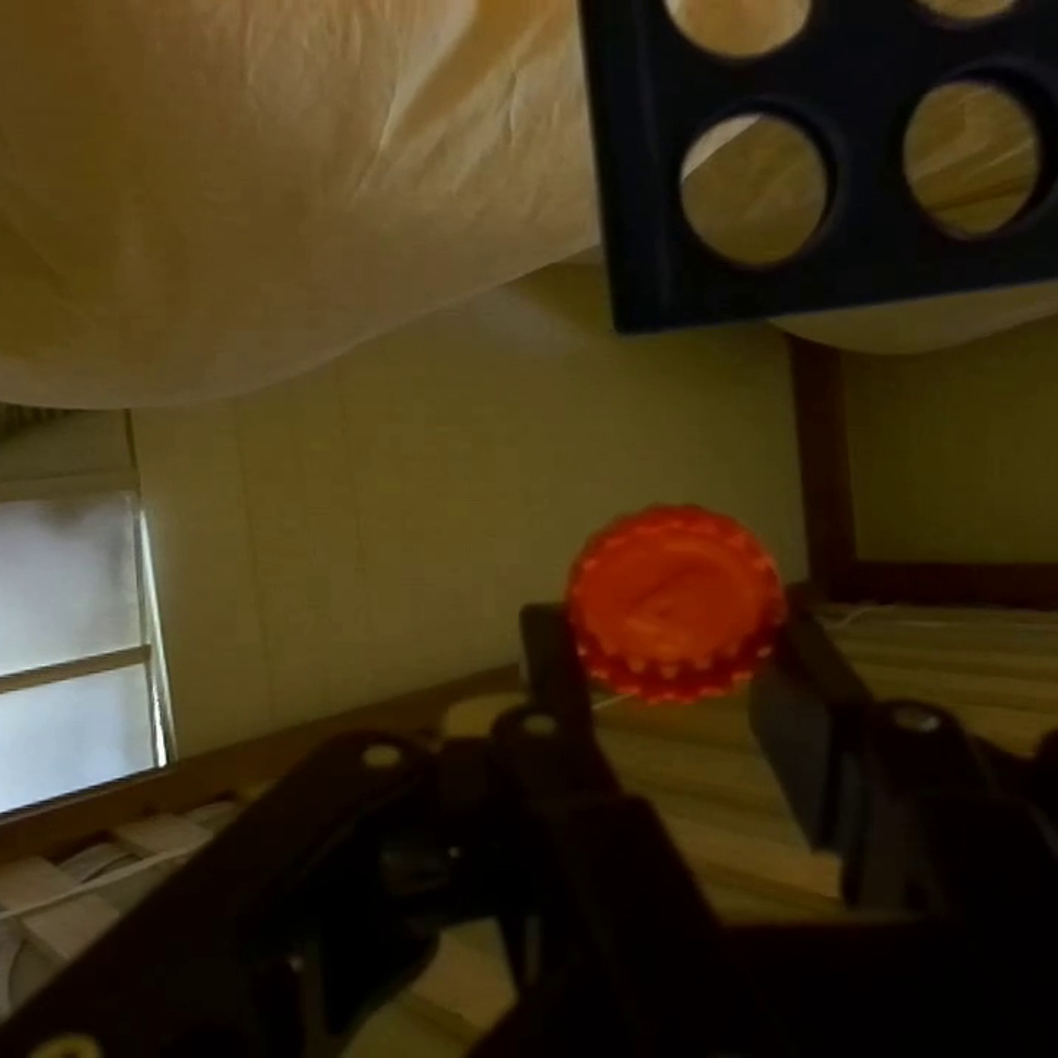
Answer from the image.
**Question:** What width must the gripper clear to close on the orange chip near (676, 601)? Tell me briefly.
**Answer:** The physical width of the orange chip near (676, 601) comes out to 0.033 m.

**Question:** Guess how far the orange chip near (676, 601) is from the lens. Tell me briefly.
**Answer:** The camera is separated from the orange chip near (676, 601) by 0.161 m.

